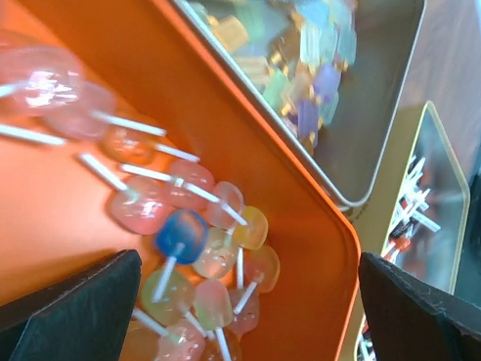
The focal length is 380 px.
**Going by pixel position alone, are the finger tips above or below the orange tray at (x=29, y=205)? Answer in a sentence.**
In the picture, the finger tips are below the orange tray at (x=29, y=205).

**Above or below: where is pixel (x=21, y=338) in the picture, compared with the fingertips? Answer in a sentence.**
In the picture, pixel (x=21, y=338) is below the fingertips.

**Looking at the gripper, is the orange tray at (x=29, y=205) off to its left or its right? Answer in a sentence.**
Compared with the jaws, the orange tray at (x=29, y=205) is off to the left.

